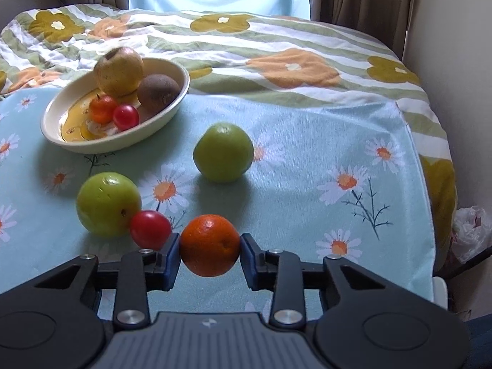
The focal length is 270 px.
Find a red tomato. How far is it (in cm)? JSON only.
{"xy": [126, 116], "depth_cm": 28.2}
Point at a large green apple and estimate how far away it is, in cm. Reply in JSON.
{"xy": [108, 200], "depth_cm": 18.9}
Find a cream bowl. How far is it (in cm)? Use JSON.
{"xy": [54, 116], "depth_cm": 31.3}
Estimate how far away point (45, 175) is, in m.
0.27
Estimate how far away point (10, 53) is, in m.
0.91
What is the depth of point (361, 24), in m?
1.03
